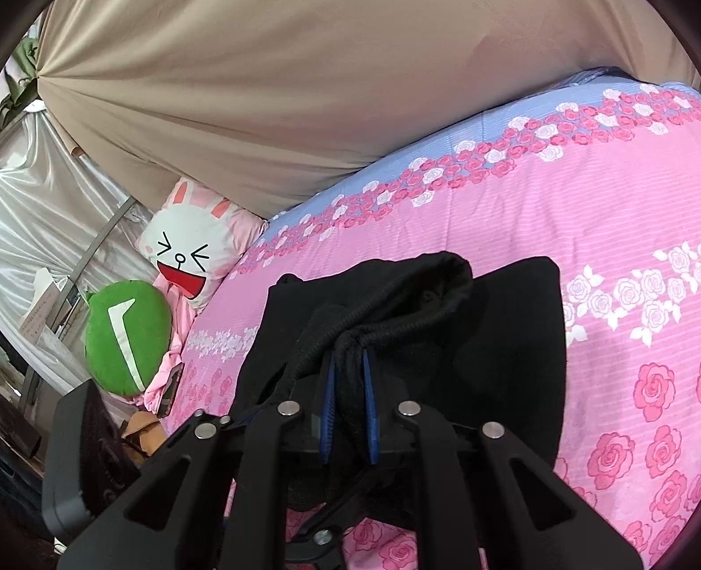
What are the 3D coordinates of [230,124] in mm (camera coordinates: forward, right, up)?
(467, -255, 339)

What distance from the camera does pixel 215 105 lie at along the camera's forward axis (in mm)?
410

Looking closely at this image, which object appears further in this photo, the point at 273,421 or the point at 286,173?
the point at 286,173

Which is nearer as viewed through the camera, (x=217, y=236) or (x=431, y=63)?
(x=431, y=63)

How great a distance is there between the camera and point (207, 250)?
72.8 centimetres

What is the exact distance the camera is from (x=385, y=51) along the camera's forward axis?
0.285 m

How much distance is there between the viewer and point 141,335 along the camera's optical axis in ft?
2.011

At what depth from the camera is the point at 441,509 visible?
4.0 centimetres

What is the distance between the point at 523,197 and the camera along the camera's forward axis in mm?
243

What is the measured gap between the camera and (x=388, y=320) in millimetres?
123

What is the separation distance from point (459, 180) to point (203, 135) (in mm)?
567

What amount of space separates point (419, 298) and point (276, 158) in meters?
0.559

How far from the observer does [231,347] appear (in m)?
0.468

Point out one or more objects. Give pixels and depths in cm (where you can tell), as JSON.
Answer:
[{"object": "beige curtain", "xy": [306, 92], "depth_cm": 37.3}, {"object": "pink rose-print bedsheet", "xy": [596, 226]}, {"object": "rabbit-face pillow", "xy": [190, 248], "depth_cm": 71.1}, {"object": "green cushion", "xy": [128, 332], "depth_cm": 58.9}, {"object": "pants", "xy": [440, 341]}]

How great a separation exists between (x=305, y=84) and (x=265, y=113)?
10.8 centimetres

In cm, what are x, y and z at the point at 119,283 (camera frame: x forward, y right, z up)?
(63.3, -73.2, 0.3)

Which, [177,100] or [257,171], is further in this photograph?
[257,171]

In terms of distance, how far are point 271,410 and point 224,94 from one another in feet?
1.801
